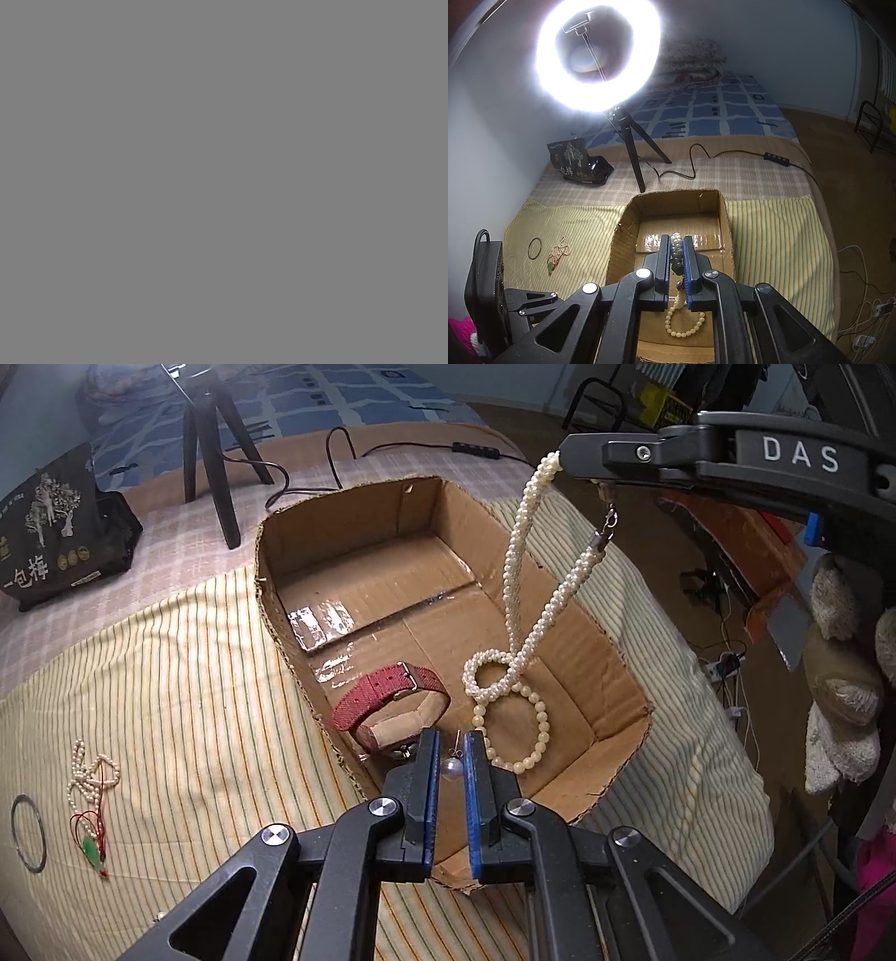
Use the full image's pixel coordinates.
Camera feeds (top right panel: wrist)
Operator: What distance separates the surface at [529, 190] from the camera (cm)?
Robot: 55.8 centimetres
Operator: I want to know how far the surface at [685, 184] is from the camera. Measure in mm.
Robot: 397 millimetres
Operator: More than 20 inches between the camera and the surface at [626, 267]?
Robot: no
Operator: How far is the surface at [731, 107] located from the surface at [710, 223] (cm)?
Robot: 59.4 centimetres
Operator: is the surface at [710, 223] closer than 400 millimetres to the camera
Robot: yes
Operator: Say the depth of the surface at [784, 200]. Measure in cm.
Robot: 29.8 centimetres
